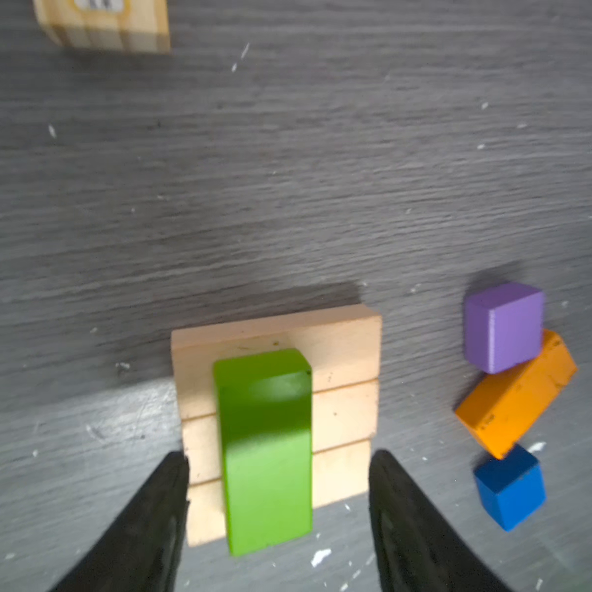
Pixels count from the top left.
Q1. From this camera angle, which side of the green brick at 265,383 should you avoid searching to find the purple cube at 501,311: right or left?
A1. left

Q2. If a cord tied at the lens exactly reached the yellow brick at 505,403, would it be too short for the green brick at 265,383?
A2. no

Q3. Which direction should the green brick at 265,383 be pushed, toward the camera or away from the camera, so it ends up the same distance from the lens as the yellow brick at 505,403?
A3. away from the camera

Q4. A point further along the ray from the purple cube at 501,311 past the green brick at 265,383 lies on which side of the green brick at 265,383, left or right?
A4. left

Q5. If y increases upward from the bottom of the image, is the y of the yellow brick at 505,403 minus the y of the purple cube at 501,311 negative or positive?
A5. negative

